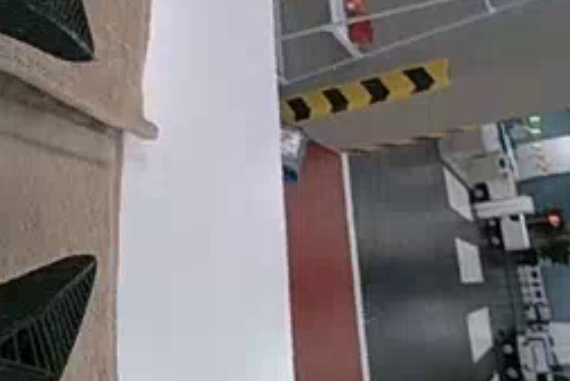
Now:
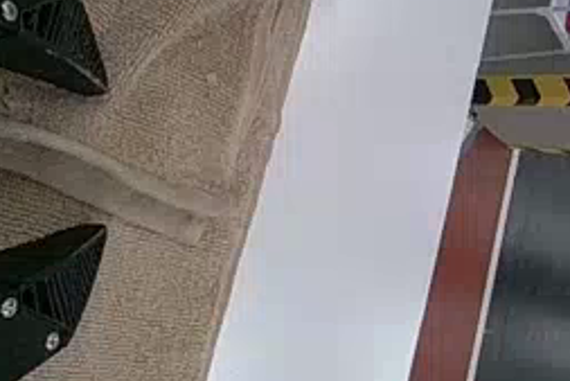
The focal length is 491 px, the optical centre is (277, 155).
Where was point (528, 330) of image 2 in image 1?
[399, 312]
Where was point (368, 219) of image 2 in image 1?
[218, 167]
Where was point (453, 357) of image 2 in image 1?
[345, 356]
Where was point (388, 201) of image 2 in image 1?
[231, 152]
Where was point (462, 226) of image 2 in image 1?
[319, 233]
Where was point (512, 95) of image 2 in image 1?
[326, 105]
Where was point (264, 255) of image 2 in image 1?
[135, 197]
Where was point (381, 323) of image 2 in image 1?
[254, 257]
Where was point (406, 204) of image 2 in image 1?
[247, 154]
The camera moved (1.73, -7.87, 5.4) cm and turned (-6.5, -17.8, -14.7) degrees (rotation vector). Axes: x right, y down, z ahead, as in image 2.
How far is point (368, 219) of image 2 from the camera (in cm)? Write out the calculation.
In image 1: (218, 167)
Lens distortion: small
Corrected for the turn = (218, 167) rotated by (6.5, 17.8, 14.7) degrees = (377, 115)
Shift in y = 115 - 219 = -104 px
Pixels from centre = 115 - 155 = -40 px
Depth = (focal length × move down - pixels from centre × move ahead) / shift = (491 × (-7.87) - (-40) × 5.4) / (-104) = (-3864.17 - (-216)) / (-104) = -3648.17 / (-104) = 35.1 cm
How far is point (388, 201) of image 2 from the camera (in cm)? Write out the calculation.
In image 1: (231, 152)
Lens distortion: small
Corrected for the turn = (231, 152) rotated by (6.5, 17.8, 14.7) degrees = (394, 104)
Shift in y = 104 - 201 = -97 px
Pixels from centre = 104 - 155 = -51 px
Depth = (focal length × move down - pixels from centre × move ahead) / shift = (491 × (-7.87) - (-51) × 5.4) / (-97) = (-3864.17 - (-275.4)) / (-97) = -3588.77 / (-97) = 37.0 cm
